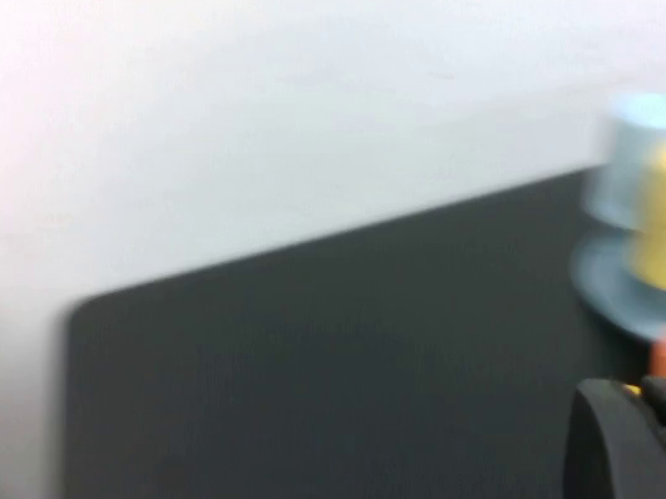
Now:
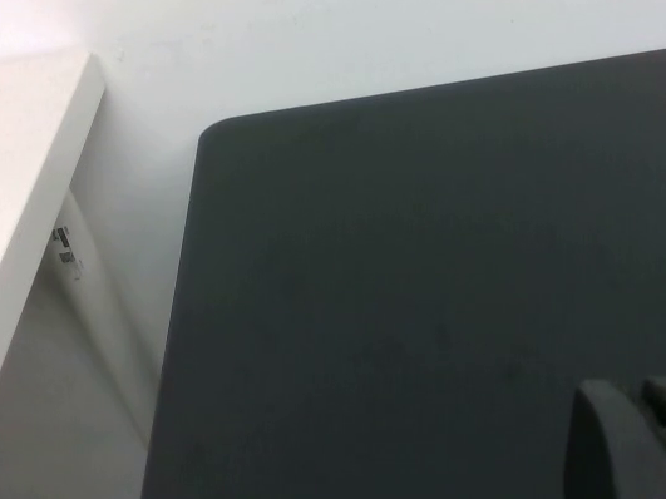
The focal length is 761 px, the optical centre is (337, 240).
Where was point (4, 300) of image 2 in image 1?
out of view
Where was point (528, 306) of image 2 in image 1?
[380, 458]
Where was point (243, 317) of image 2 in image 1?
out of view
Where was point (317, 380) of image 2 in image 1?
out of view
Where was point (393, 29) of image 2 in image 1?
[230, 202]
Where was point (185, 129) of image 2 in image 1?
[34, 313]
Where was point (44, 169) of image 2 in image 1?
out of view
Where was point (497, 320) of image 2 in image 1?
[354, 476]
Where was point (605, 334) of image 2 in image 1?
[449, 475]
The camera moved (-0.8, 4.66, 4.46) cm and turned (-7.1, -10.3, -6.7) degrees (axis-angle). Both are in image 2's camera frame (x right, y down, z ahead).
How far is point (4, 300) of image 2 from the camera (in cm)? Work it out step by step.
Same point in image 1: out of view, so can't triangulate
Estimated depth ≈ 42.2 cm
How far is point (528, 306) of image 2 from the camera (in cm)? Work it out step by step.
Same point in image 1: (380, 458)
Lens distortion: small
With the camera's turn undone = (380, 458) rotated by (7.1, 10.3, 6.7) degrees = (496, 374)
Parallax in y = 374 - 306 = 68 px
Pixels from centre = 374 - 240 = 134 px
Depth = (focal length · move down - pixels from centre · move ahead) / parallax = (761 · 4.66 - 134 · 4.46) / 68 = (3546.26 - 597.64) / 68 = 2948.62 / 68 = 43.4 cm
